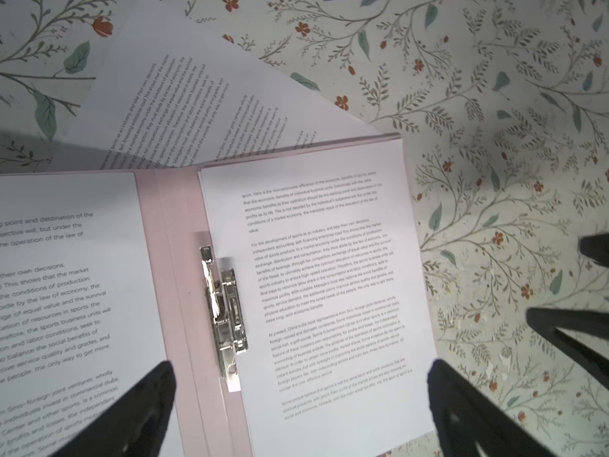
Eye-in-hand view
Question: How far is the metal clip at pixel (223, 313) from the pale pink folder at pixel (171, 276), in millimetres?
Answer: Around 56 mm

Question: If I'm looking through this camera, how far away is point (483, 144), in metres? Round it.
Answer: Around 0.32 m

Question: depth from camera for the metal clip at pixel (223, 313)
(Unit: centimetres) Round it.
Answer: Around 24 cm

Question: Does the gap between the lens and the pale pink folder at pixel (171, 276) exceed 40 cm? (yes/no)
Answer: No

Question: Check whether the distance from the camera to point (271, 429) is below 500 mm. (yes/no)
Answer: Yes

